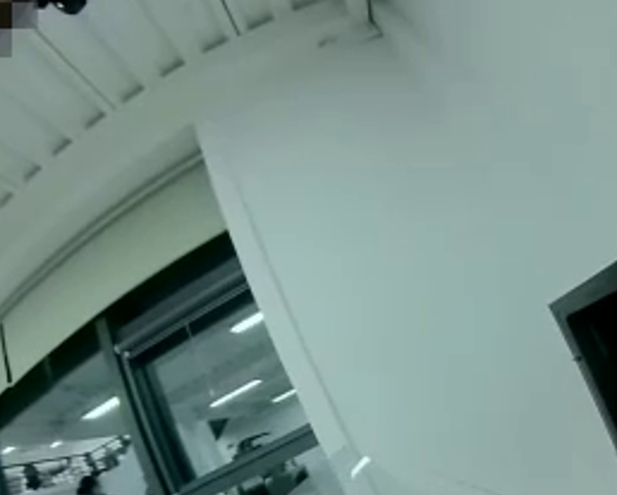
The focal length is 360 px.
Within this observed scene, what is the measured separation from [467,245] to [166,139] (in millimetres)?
1475

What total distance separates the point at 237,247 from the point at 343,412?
0.757m

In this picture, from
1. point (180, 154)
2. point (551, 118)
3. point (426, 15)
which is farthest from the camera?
point (180, 154)

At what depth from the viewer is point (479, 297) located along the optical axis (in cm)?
114.1

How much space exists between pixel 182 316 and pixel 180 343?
13.8 centimetres

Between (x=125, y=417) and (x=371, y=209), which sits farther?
(x=125, y=417)

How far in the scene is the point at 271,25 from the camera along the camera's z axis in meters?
1.814

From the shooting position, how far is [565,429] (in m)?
0.891

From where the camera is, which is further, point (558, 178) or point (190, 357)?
point (190, 357)

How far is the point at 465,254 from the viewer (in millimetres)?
1211

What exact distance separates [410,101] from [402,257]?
723 mm

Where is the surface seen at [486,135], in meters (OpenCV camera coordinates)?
(0.642, -0.457, 1.282)

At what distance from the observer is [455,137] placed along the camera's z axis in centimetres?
140.5

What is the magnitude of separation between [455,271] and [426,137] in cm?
58.8

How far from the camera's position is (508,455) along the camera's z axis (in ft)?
3.033

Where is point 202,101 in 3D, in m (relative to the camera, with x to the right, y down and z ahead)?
(-0.515, -0.693, 1.796)

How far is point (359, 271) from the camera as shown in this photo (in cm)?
130.8

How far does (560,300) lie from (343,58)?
1601mm

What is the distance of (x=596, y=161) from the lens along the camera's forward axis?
0.786 meters

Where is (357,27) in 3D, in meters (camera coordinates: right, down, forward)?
(0.188, -1.105, 1.775)

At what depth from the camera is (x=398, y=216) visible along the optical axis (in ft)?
4.406

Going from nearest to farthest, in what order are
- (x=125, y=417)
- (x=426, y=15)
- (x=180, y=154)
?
1. (x=426, y=15)
2. (x=125, y=417)
3. (x=180, y=154)

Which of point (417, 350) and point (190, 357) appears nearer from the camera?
point (417, 350)
